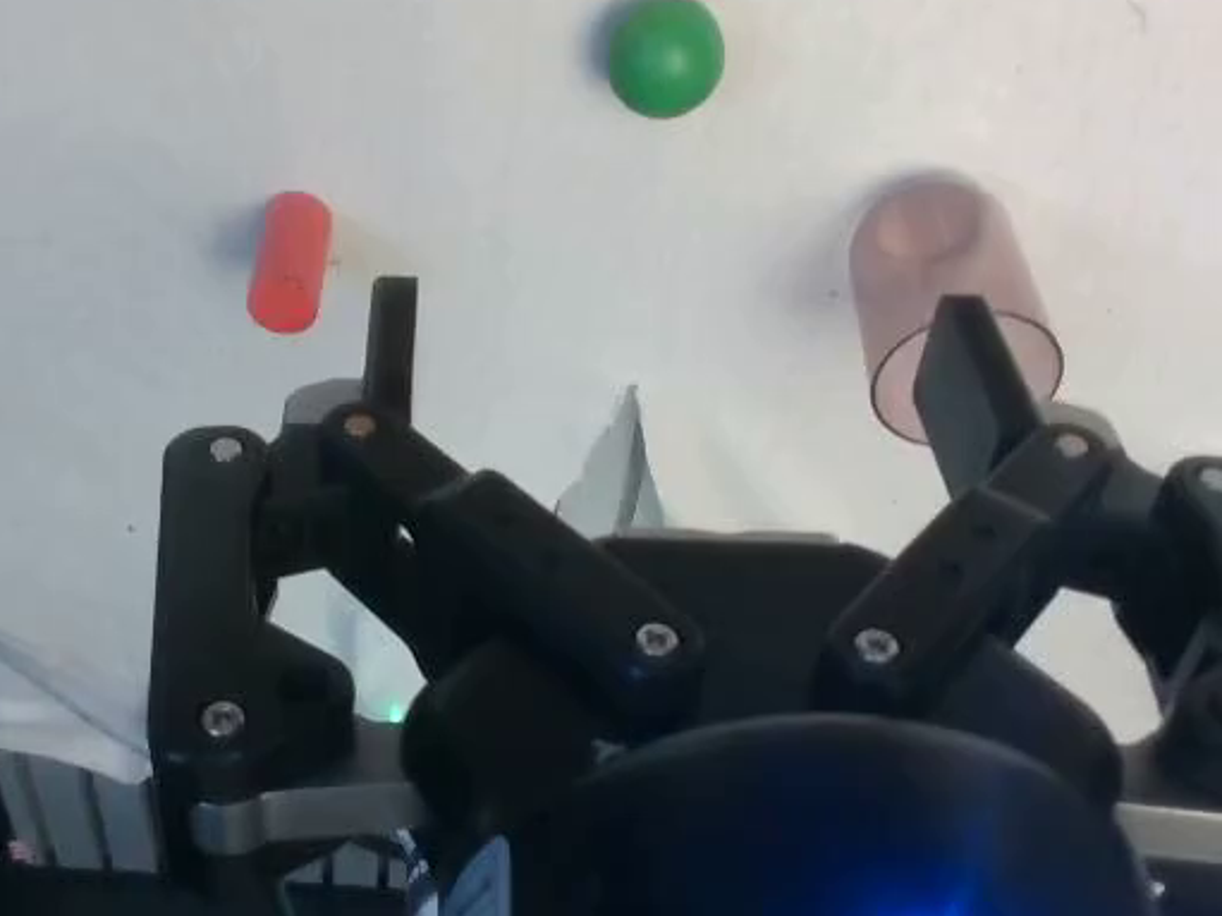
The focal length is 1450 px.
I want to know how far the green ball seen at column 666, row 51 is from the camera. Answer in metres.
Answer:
0.518
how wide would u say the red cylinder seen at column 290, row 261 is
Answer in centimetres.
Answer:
3.0
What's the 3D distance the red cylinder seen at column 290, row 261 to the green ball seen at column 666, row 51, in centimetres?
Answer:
16.7
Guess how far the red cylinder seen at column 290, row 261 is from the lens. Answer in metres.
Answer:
0.583
